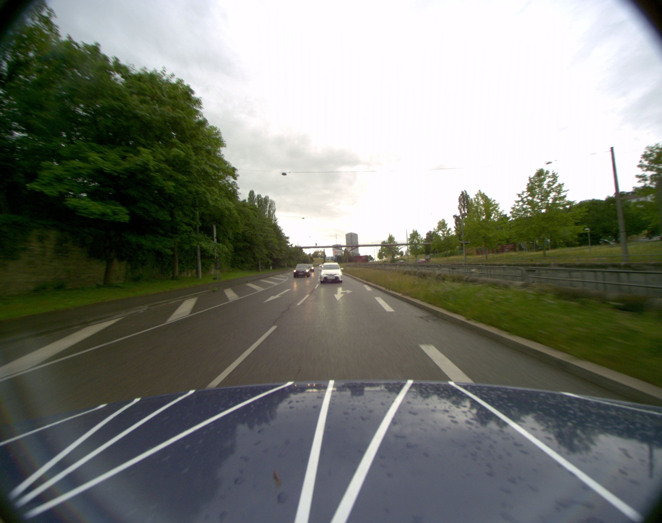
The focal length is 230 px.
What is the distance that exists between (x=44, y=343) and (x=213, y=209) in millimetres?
18950

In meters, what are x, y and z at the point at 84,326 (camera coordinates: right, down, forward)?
(-7.01, 1.75, 6.58)

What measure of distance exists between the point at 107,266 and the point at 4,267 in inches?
198

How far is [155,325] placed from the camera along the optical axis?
6.94 metres

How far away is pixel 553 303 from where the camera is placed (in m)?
5.20

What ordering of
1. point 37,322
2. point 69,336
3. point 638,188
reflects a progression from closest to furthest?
1. point 69,336
2. point 37,322
3. point 638,188

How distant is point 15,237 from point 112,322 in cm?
882

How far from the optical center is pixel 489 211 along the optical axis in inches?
1732

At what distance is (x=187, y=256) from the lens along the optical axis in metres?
24.4

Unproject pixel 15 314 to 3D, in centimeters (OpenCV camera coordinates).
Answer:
(-1031, 163, 755)

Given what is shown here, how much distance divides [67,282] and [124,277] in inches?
149

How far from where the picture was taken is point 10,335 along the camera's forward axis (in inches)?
225

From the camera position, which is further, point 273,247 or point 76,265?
point 273,247

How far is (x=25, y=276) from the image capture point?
11.1 metres

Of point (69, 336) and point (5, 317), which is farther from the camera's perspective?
point (5, 317)

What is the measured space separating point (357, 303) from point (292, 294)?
15.0 feet

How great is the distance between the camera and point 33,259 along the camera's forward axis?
11365 mm

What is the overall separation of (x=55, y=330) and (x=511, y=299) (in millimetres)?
11586

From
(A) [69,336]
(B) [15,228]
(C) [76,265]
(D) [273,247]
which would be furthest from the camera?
(D) [273,247]

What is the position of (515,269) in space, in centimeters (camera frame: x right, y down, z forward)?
(1622, 43, 2061)

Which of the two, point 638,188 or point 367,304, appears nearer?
point 367,304

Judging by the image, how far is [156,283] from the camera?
17.7 m

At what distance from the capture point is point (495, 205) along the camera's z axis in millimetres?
44913
